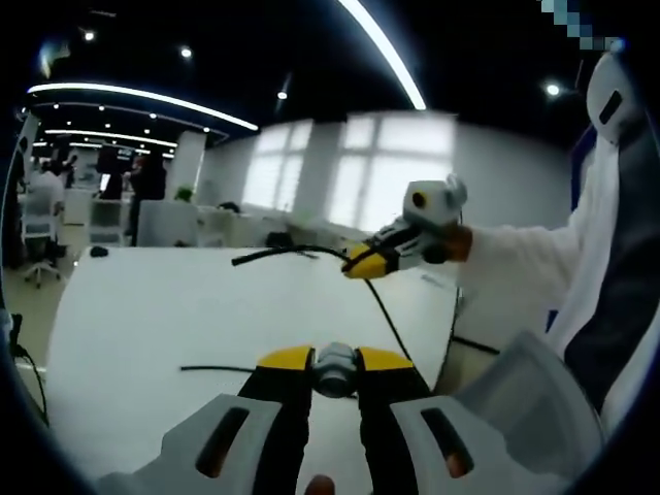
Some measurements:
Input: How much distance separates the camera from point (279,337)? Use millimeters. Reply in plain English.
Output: Point (279,337) has a depth from the camera of 483 mm.
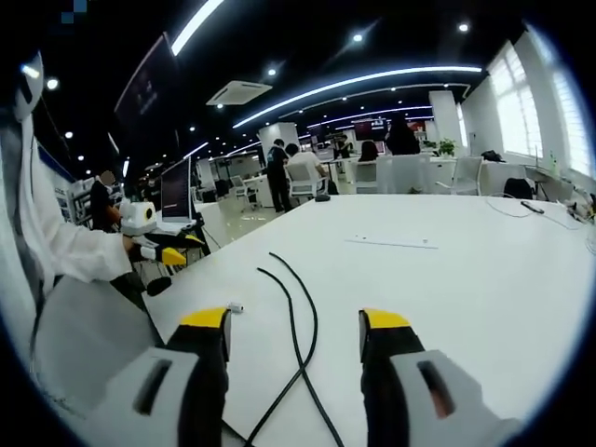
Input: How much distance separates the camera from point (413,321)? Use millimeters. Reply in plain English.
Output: Point (413,321) has a depth from the camera of 261 mm.
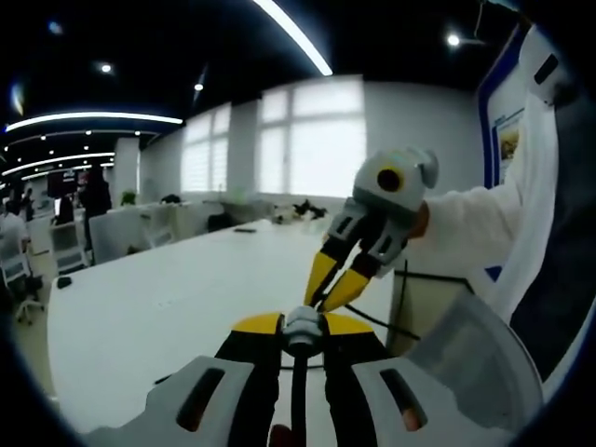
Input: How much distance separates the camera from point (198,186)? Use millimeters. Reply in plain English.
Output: Point (198,186) has a depth from the camera of 3471 mm.
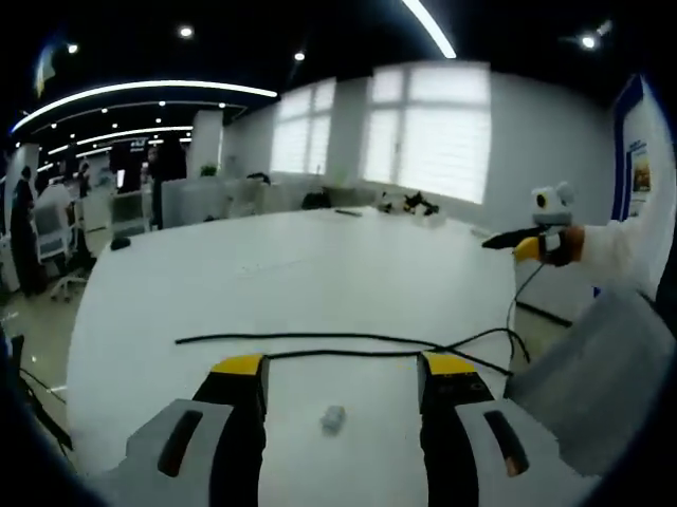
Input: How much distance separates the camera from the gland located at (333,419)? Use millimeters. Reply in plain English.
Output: The gland located at (333,419) has a depth from the camera of 210 mm.
